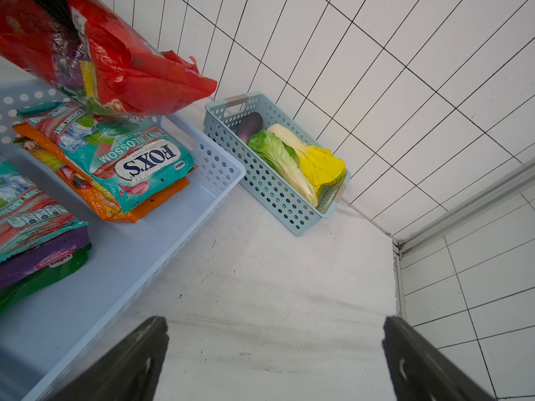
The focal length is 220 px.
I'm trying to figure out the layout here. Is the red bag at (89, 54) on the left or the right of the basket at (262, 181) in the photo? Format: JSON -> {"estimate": "left"}
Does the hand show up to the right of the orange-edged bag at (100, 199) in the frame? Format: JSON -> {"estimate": true}
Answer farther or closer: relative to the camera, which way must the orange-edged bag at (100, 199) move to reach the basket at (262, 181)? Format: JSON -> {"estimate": "farther"}
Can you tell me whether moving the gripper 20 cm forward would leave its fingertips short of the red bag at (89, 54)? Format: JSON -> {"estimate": false}
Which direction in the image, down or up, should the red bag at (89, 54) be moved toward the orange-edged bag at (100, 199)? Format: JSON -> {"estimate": "down"}
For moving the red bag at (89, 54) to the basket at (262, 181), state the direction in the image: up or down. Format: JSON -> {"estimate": "down"}
